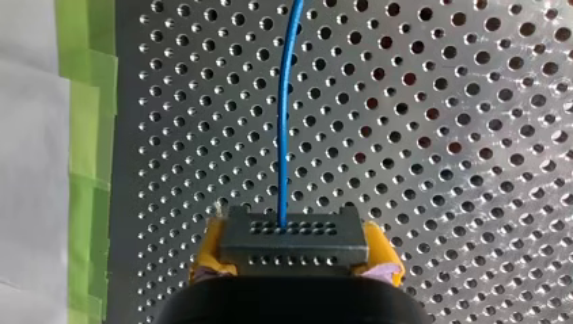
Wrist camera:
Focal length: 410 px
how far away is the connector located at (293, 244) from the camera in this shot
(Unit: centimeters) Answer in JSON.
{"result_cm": 11.3}
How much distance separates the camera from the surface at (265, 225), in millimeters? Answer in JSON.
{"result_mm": 122}
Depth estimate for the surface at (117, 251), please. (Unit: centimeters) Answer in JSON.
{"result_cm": 37.2}
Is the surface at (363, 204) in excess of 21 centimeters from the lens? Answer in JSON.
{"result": true}
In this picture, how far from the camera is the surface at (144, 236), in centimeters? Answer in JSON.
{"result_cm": 36.2}
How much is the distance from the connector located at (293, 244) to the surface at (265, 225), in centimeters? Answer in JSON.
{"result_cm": 1.3}
